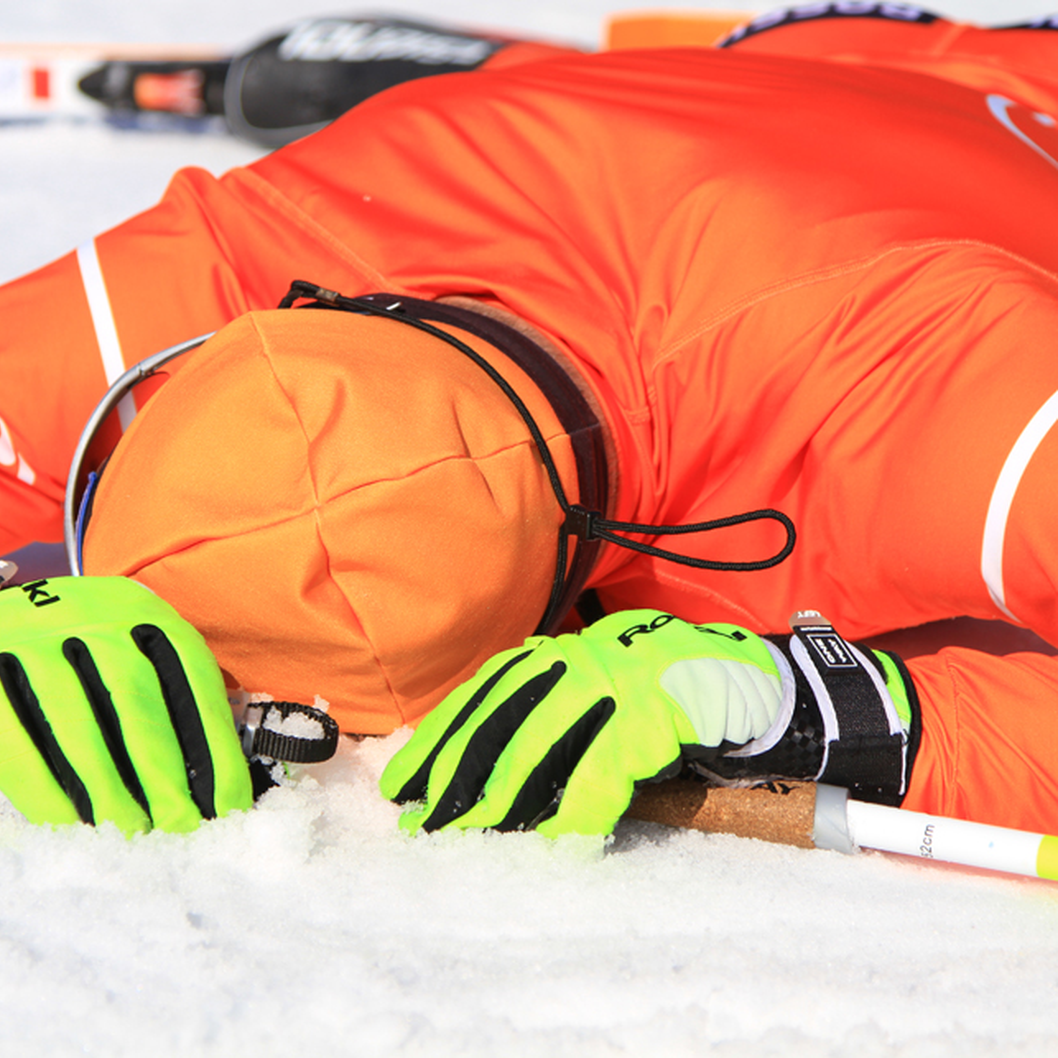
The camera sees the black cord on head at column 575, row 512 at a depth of 772 millimeters.
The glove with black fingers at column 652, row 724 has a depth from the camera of 730 millimeters.
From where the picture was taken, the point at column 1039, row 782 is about 765 millimeters away.
